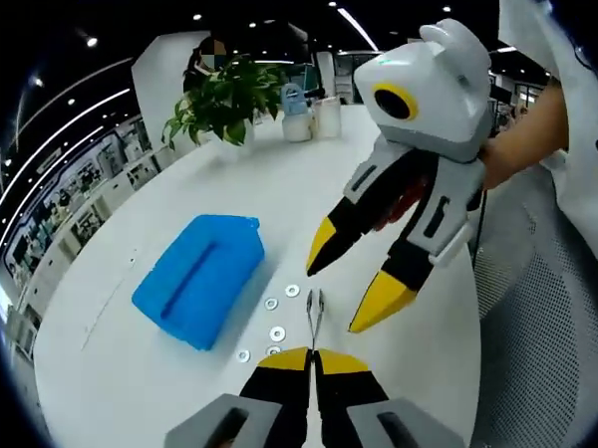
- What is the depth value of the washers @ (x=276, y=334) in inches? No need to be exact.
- 8 inches.
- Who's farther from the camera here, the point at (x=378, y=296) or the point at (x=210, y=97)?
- The point at (x=210, y=97).
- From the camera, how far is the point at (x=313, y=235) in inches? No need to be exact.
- 12 inches.
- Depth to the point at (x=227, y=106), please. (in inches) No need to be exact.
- 20 inches.
